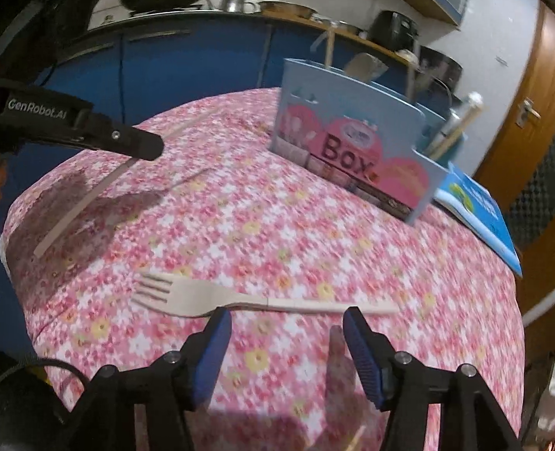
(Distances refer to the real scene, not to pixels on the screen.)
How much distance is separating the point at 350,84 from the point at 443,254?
179 millimetres

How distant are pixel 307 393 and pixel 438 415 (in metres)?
0.091

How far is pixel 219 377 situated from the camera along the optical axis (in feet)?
0.315

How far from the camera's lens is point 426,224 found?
0.250 metres

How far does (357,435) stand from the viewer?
0.080 m

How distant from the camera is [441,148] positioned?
190 mm

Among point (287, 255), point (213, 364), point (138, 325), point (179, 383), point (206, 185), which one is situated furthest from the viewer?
point (206, 185)

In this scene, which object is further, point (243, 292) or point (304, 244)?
point (304, 244)

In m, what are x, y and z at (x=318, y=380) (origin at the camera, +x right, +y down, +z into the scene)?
(0.021, 0.079, 0.102)

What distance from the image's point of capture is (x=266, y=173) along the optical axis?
0.732 feet

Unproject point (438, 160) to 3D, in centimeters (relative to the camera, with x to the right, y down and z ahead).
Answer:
(16.7, -7.3, 20.2)

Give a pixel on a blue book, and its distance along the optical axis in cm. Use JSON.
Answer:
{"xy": [479, 215], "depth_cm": 27.4}

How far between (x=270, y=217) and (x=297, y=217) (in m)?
0.022

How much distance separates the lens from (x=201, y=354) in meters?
0.074

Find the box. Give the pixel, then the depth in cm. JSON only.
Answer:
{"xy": [355, 145], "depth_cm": 20.2}

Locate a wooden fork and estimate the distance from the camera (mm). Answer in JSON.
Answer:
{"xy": [247, 302], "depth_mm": 126}

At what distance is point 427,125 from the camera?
0.200 meters

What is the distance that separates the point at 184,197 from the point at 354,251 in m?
0.140

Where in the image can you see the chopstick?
[80, 203]

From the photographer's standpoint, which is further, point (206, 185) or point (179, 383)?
point (206, 185)

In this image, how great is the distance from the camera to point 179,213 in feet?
0.550
